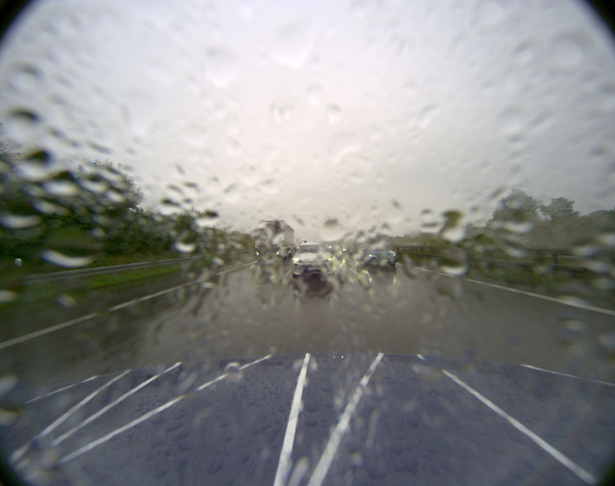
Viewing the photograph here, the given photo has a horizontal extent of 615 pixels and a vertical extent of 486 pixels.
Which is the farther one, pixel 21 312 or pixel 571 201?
pixel 571 201

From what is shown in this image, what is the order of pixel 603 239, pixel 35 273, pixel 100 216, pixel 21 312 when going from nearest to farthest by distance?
pixel 21 312 → pixel 35 273 → pixel 100 216 → pixel 603 239

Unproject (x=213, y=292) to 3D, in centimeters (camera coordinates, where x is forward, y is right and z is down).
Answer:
(778, -343, 171)

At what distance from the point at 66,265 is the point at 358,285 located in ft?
48.3

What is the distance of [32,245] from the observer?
10279 mm

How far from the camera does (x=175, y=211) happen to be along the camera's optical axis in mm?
24459

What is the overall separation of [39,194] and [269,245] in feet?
43.4

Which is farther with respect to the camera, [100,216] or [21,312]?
[100,216]

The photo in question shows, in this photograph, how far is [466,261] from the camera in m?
9.93

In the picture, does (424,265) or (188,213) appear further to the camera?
(188,213)

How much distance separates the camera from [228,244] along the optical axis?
35129 millimetres

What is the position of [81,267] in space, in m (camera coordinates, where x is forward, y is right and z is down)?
(11.96, -12.58, 1.21)

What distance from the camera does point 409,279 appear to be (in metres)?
9.20

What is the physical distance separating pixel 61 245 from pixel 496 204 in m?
80.7

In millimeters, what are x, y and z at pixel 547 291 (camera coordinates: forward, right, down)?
(6241, 6905, 1330)

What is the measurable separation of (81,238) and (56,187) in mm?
3154

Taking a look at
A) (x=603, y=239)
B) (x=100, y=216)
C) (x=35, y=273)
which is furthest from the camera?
(x=603, y=239)

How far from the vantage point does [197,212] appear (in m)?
27.1

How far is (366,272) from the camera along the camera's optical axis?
518 inches

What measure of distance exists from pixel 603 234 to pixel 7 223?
49.4 meters

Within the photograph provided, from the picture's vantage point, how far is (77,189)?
13.1 metres

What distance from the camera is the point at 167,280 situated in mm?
13770

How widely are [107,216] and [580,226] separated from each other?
53.1m
